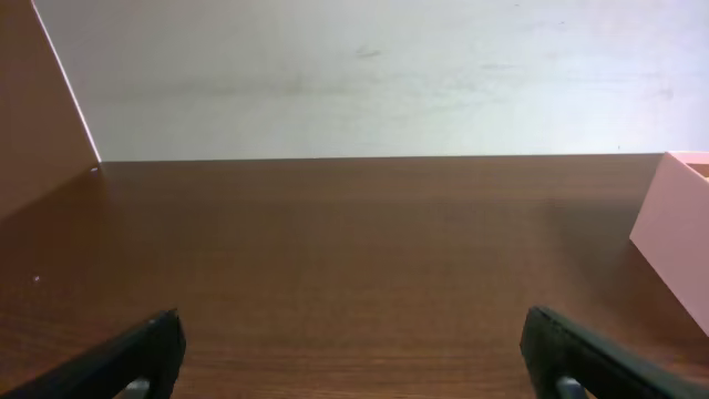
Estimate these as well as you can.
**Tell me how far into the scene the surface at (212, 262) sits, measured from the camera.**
40.0cm

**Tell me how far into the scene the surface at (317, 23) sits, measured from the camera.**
53.4cm

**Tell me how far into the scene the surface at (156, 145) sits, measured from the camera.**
65.8cm

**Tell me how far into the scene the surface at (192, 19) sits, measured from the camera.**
54.5cm

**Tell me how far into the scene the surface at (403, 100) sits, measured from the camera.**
58.1cm

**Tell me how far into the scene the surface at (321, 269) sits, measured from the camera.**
37.8cm

